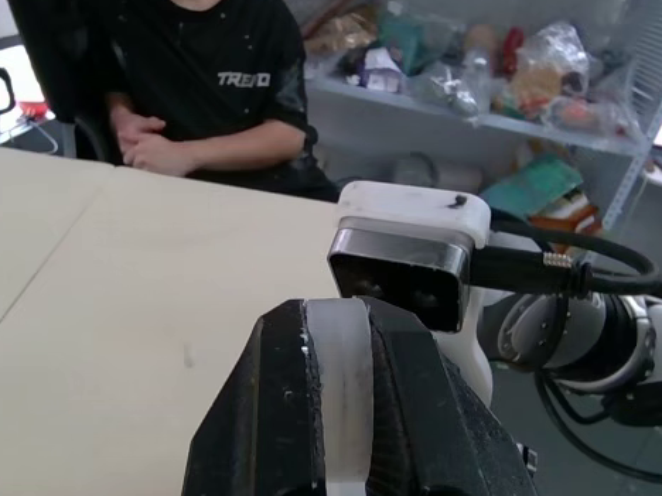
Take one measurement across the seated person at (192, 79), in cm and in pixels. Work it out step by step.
Physical span ≈ 40.6 cm
Endpoints: (96, 102), (305, 53)
Span in the image = √((305 - 96)² + (102 - 53)²) = 215 px
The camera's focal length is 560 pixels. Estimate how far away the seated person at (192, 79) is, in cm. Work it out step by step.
Distance from the camera = focal length · physical span / span in the image = 560 · 40.6 / 215 = 105.7 cm
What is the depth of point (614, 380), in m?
0.309
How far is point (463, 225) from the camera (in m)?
0.155
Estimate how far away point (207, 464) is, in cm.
6.5
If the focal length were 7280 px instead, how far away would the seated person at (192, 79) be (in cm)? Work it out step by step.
Distance from the camera = focal length · physical span / span in the image = 7280 · 40.6 / 215 = 1374.7 cm
